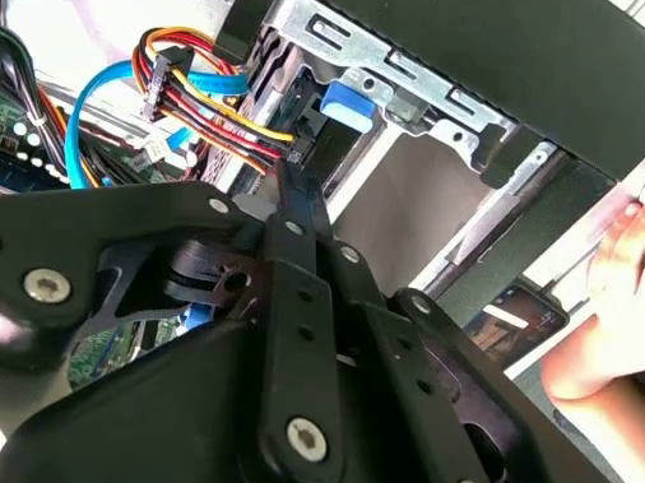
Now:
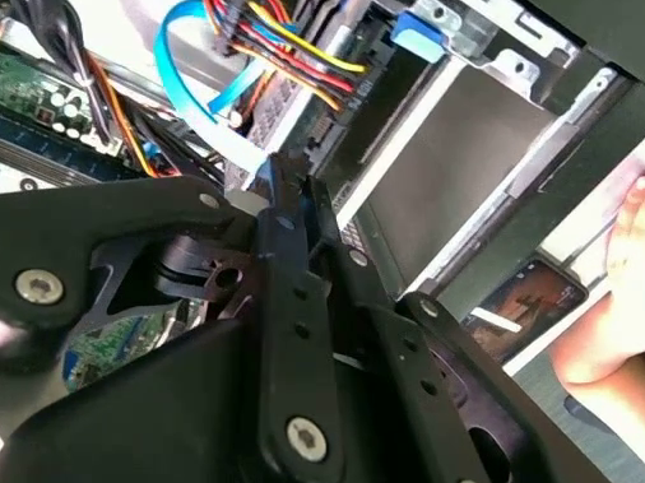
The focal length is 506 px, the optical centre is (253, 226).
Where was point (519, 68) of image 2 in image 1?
[457, 137]
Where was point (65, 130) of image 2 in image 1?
[29, 159]
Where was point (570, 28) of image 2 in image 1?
[500, 107]
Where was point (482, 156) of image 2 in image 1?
[437, 205]
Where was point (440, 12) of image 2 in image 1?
[369, 83]
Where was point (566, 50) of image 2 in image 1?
[502, 125]
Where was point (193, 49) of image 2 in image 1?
hidden
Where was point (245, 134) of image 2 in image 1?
[199, 176]
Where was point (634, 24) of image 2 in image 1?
[569, 103]
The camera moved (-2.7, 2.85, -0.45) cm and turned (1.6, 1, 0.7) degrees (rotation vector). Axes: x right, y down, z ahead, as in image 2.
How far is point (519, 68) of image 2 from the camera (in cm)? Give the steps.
Match in image 1: (457, 137)
Lens distortion: small
Corrected for the turn = (457, 137) rotated by (-1.6, -1, -0.7) degrees = (445, 150)
Disparity in y = 150 - 68 = 82 px
Pixels from centre = 150 - 226 = -76 px
Depth = (focal length · move down - pixels from centre · move ahead) / disparity = (506 · 2.85 - (-76) · (-0.45)) / 82 = (1442.1 - 34.2) / 82 = 1407.9 / 82 = 17.2 cm
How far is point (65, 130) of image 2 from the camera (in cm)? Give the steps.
Match in image 1: (29, 159)
Lens distortion: small
Corrected for the turn = (29, 159) rotated by (-1.6, -1, -0.7) degrees = (18, 176)
Disparity in x = 18 - 65 = -47 px
Pixels from centre = 18 - 253 = -235 px
Depth = (focal length · move right - pixels from centre · move ahead) / disparity = (506 · (-2.7) - (-235) · (-0.45)) / (-47) = (-1366.2 - 105.75) / (-47) = -1471.95 / (-47) = 31.3 cm
